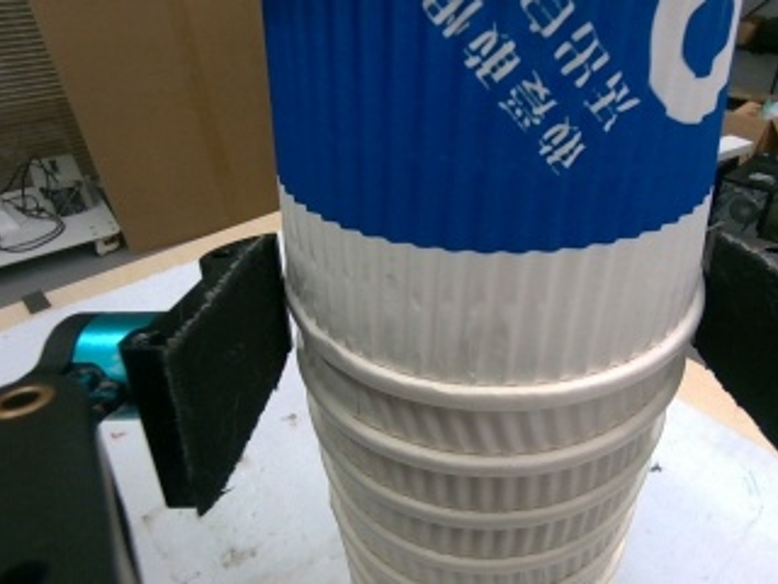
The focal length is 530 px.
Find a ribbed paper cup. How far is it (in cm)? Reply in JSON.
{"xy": [497, 127], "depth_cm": 5.4}
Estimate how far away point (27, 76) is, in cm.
192.0
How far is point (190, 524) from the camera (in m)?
0.354
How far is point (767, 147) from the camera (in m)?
2.191
